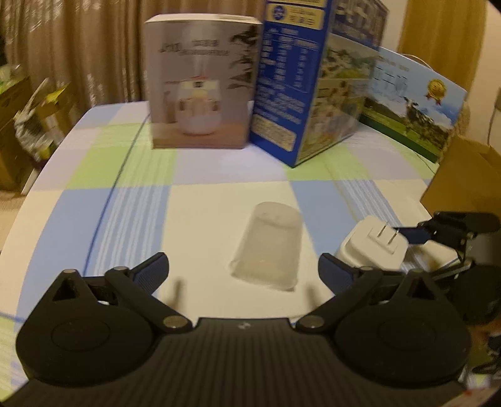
For a 5 inches opening, is the translucent plastic cup narrow enough? Yes.
ok so the tall blue milk carton and the cardboard box at (x=200, y=58), which one is further away from the camera in this shot
Reply in plain English. Probably the cardboard box.
